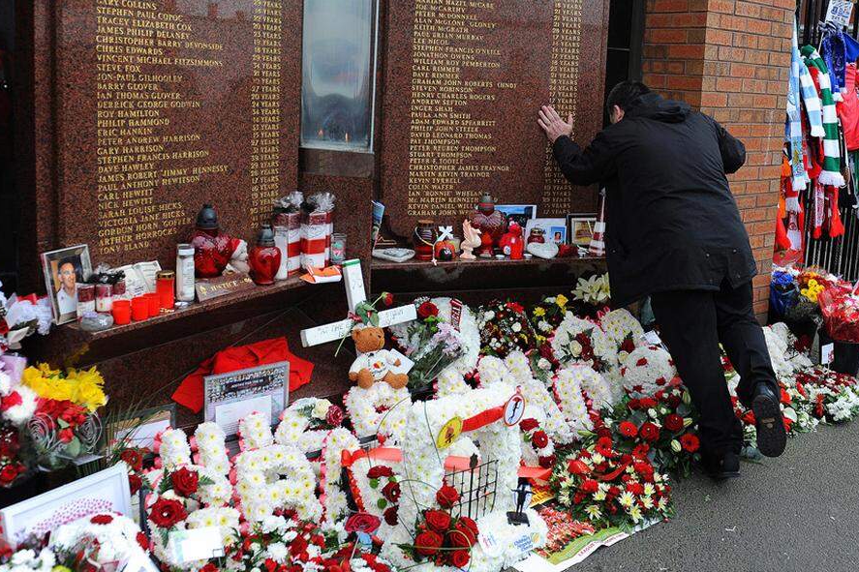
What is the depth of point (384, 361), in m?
3.924
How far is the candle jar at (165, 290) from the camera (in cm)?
327.9
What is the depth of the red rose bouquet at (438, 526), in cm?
297.7
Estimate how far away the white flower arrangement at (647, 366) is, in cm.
445.3
